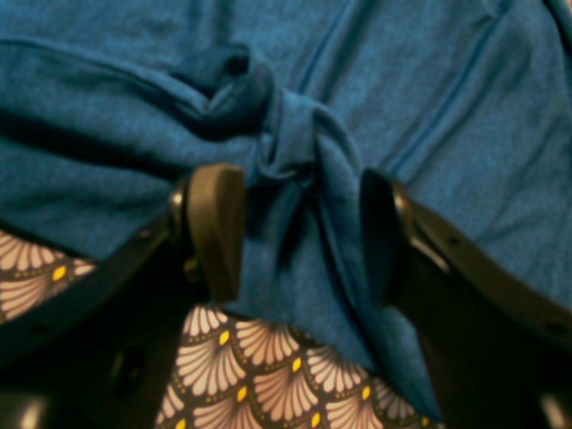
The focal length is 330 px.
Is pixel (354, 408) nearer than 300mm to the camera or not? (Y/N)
Y
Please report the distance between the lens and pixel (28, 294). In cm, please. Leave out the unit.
14.2
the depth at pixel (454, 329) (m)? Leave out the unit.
0.068
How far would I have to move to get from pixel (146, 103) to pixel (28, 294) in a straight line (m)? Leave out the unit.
0.095
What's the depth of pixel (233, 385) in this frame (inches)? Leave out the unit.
6.0
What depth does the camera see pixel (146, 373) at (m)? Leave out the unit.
0.075
